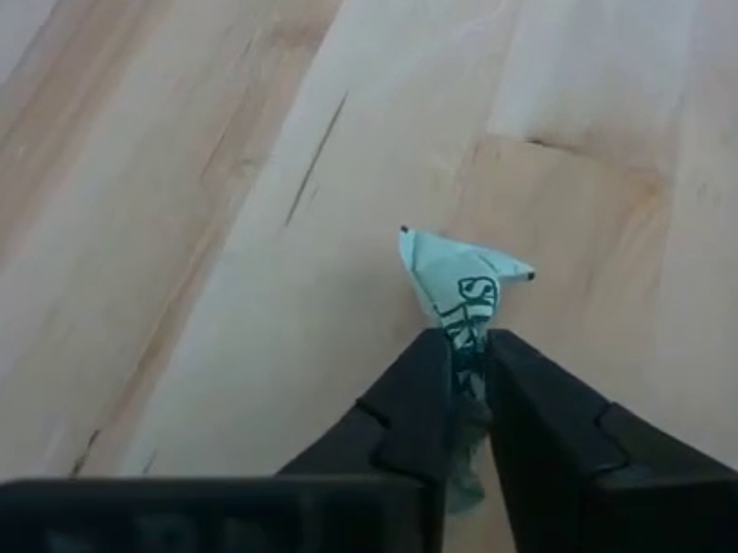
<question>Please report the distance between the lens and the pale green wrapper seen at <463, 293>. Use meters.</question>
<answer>0.107 meters</answer>
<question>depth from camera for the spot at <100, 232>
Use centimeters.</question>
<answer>13.3 centimeters</answer>
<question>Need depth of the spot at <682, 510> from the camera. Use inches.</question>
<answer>1.7 inches</answer>
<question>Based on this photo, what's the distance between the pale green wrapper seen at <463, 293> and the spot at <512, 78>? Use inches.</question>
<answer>2.4 inches</answer>
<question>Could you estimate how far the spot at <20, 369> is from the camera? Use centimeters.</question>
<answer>12.3 centimeters</answer>
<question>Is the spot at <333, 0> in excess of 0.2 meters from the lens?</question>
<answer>nope</answer>
